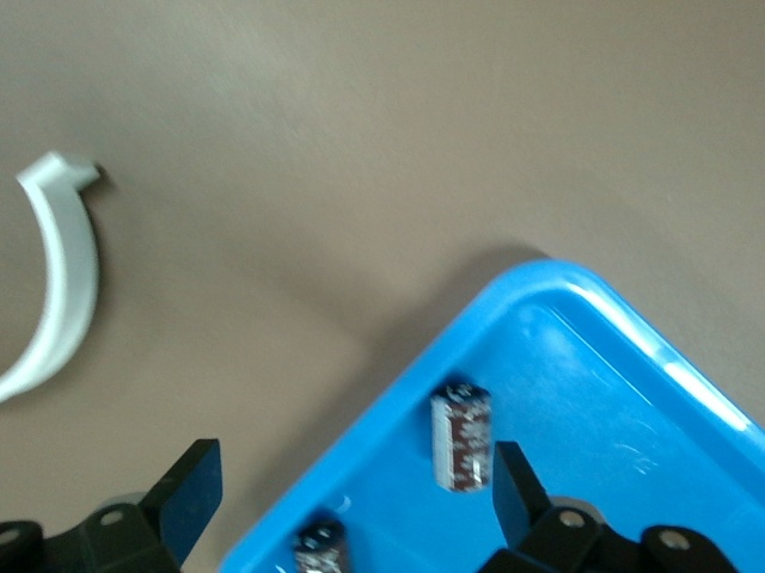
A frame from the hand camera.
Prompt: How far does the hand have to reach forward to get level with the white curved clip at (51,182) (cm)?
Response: 7.2cm

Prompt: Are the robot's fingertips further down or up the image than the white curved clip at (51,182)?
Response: down

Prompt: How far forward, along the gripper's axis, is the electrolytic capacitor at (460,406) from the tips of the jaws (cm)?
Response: 5.6cm

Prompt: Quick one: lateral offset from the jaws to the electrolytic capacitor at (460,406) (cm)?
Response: right: 4.6cm

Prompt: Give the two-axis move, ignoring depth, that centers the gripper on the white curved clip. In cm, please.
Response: left: 15.5cm / up: 11.1cm

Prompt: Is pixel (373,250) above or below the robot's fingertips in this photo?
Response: above

